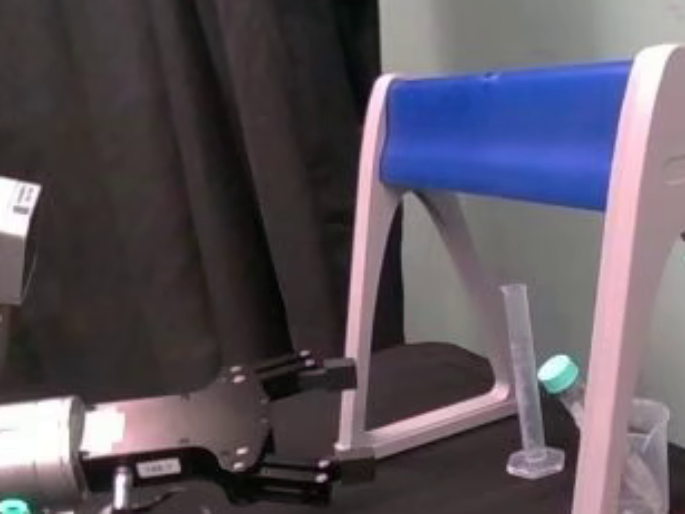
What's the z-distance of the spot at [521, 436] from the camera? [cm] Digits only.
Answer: 65.4
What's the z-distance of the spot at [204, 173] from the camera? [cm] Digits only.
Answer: 113.6
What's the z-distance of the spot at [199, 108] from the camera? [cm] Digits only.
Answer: 112.5
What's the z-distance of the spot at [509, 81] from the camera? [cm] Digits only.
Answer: 48.6
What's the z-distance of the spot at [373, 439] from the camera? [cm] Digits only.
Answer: 66.2
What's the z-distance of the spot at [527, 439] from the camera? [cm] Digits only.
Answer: 60.0
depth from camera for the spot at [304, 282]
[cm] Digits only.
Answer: 102.7
